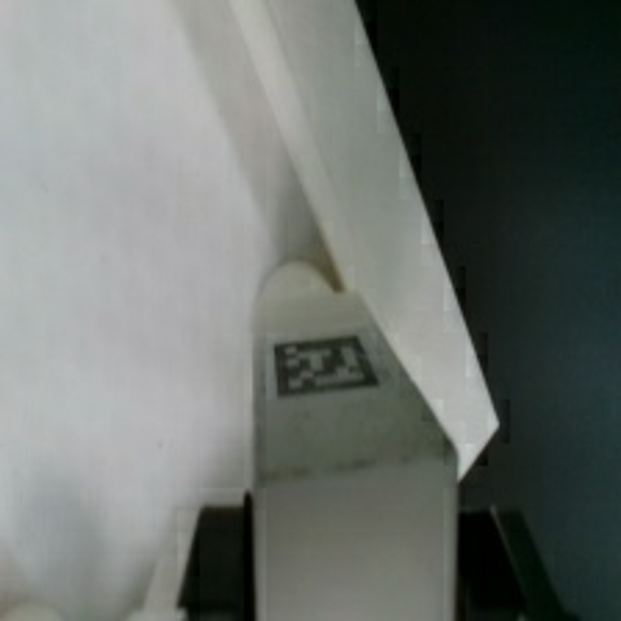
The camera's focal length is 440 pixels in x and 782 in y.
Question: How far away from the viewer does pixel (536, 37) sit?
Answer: 0.157 m

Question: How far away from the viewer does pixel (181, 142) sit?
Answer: 0.143 m

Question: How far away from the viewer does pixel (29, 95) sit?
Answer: 0.136 m

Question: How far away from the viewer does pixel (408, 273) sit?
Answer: 0.131 m

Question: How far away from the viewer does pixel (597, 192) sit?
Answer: 0.167 m

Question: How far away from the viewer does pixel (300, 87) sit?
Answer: 0.121 m

